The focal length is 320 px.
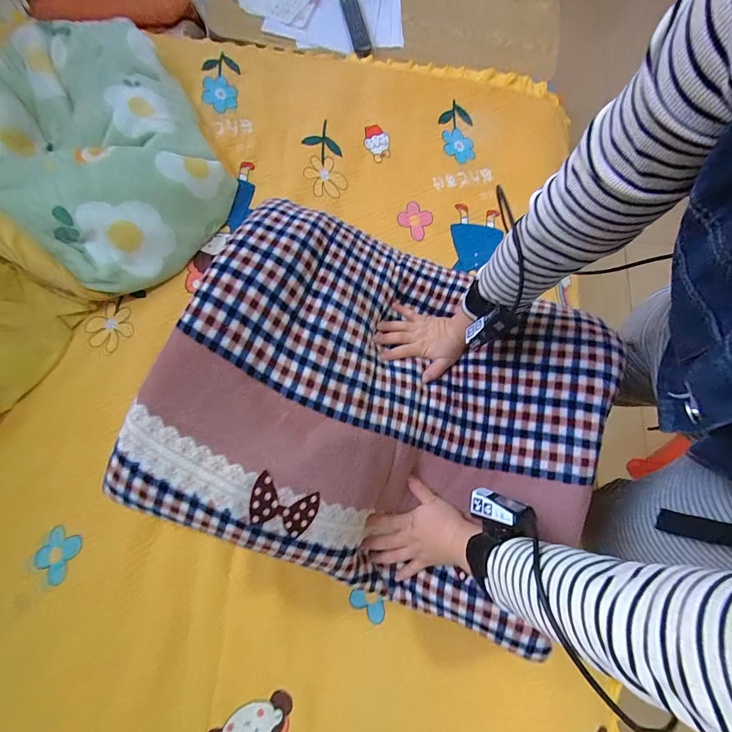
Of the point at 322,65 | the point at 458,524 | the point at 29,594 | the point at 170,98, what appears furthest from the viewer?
the point at 322,65

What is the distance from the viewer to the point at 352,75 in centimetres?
78.9

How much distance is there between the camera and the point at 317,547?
40.7cm

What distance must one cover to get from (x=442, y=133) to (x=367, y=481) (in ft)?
2.756

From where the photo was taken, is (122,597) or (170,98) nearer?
(122,597)

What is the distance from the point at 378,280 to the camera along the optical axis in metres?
0.501

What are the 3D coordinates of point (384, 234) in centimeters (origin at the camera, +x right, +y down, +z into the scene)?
(4.2, -30.4, 74.9)

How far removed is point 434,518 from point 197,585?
0.470 meters

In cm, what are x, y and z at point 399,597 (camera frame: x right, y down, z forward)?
(4.9, 33.7, 47.3)

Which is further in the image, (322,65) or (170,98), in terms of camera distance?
(322,65)

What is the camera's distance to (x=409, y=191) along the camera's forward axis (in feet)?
2.521

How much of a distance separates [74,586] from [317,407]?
0.595m

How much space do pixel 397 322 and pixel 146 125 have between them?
60.7 centimetres

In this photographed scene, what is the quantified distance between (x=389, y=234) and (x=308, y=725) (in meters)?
0.960

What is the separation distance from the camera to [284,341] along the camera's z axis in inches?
16.46

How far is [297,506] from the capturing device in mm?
390

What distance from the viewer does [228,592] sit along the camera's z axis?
596mm

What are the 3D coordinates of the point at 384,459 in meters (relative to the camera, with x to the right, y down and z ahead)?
(0.024, 0.126, 0.437)

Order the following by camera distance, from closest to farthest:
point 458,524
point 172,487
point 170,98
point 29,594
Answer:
point 172,487 → point 458,524 → point 29,594 → point 170,98

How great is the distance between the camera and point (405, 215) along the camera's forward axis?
29.77 inches

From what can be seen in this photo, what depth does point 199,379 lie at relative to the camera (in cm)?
38.2

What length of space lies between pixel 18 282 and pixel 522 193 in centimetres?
108.6

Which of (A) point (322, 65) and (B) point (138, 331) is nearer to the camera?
(B) point (138, 331)
